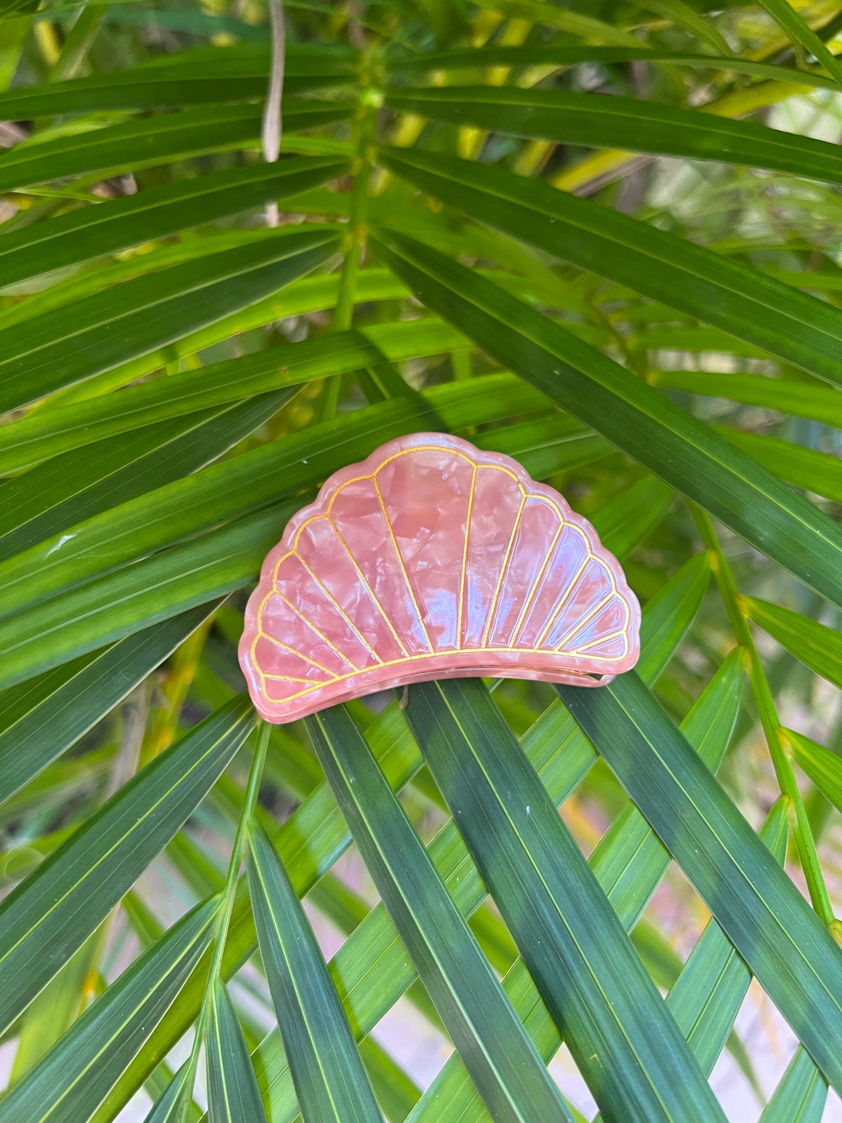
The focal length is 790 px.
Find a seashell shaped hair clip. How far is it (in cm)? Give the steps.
Location: (431, 584)
Endpoints: (249, 604), (620, 567)
Apparent size = sqrt((620 - 249)^2 + (604 - 567)^2) = 373 px
Physical size ≈ 9.0 cm
Depth = focal length * physical size / apparent size = 790 * 9.0 / 373 = 19.1 cm
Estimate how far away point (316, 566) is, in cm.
18.5
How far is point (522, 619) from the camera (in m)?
0.191
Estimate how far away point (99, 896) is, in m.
0.174
